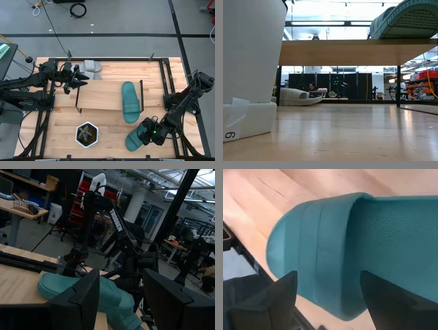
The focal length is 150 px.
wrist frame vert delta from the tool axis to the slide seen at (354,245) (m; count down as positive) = -0.018
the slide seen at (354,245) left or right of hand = right
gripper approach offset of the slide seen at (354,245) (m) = 0.015
